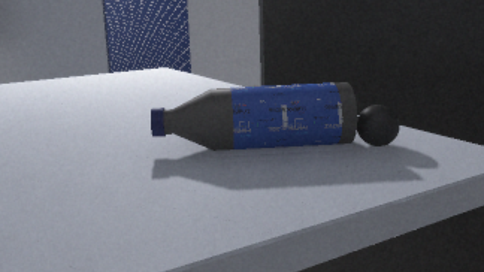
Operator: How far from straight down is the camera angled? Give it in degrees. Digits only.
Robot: 75
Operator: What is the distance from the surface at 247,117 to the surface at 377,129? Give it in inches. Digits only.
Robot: 5.1
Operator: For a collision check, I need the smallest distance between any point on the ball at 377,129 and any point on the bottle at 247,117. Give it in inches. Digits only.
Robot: 0.2
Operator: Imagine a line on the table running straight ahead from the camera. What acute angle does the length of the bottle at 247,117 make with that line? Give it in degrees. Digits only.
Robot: 86
